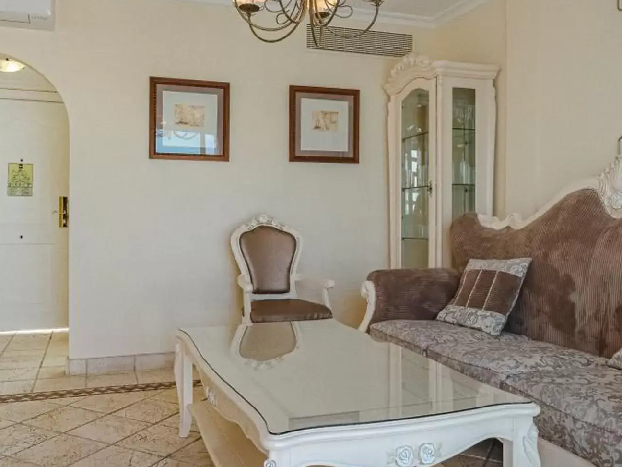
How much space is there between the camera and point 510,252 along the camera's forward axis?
134 inches

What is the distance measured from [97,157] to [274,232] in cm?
127

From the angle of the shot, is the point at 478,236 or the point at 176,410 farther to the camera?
the point at 478,236

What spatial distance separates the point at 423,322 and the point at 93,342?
205cm

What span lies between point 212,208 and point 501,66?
2.11 meters

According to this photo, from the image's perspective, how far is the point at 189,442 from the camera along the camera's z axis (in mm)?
2667

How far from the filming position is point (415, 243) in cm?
433

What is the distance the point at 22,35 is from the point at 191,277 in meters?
1.89

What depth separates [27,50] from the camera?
3497 mm

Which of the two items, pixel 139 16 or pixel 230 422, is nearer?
pixel 230 422

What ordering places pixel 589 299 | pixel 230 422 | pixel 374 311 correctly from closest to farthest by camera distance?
1. pixel 230 422
2. pixel 589 299
3. pixel 374 311

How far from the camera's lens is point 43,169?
4.88m

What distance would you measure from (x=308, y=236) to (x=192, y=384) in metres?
1.81

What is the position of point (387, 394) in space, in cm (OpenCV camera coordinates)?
(21, 48, 185)

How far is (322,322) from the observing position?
300 cm

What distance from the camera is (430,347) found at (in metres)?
2.81

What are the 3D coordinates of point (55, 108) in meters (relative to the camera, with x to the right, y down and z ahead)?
(-2.22, -1.08, 4.87)

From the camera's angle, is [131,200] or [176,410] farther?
[131,200]

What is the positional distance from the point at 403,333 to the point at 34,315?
3421 millimetres

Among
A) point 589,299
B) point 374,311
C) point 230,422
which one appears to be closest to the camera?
point 230,422

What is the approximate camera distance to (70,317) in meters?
3.66

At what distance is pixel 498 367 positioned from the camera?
2.42 m

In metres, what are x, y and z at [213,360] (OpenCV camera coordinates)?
(-0.37, 0.46, 2.20)
